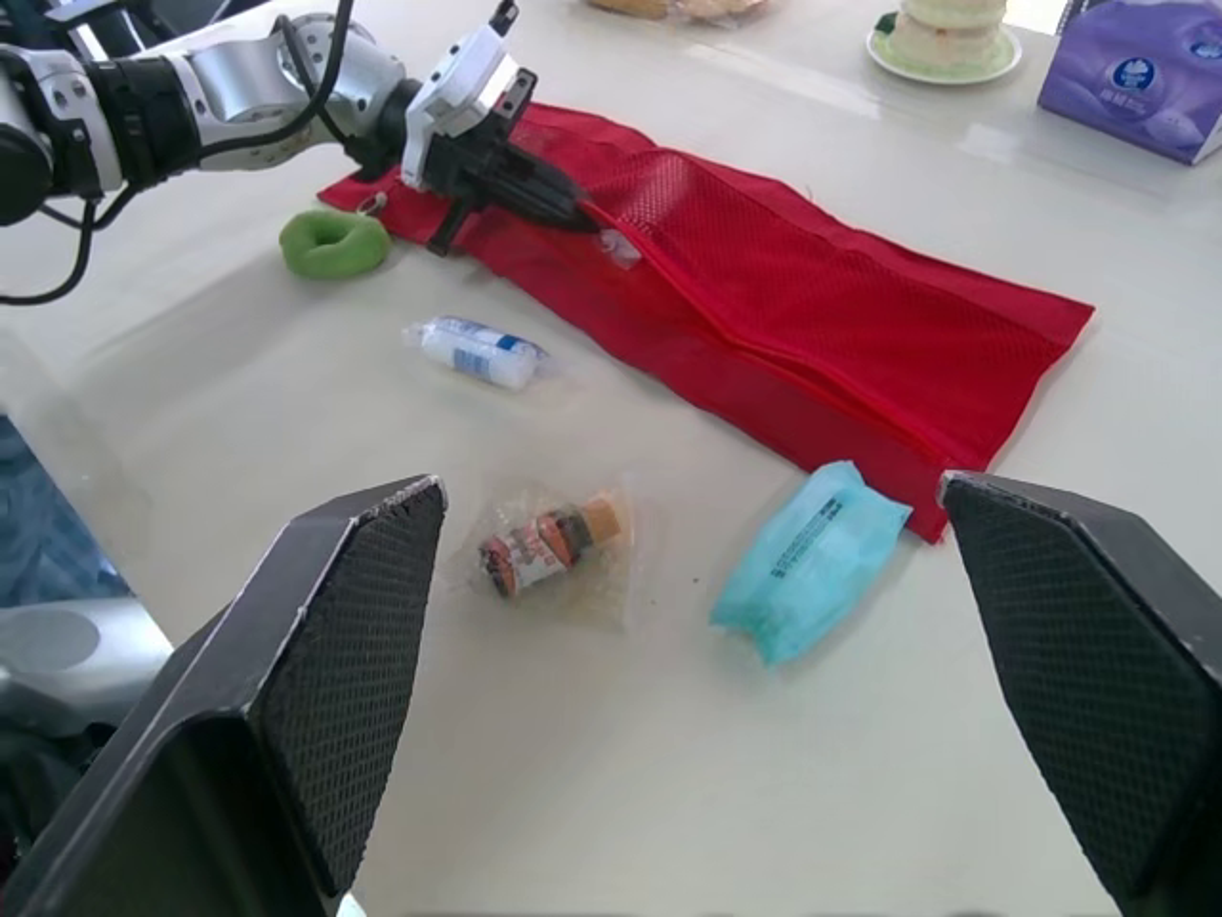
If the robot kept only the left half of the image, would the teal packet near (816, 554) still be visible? No.
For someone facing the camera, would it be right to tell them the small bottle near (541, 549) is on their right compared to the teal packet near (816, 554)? Yes.
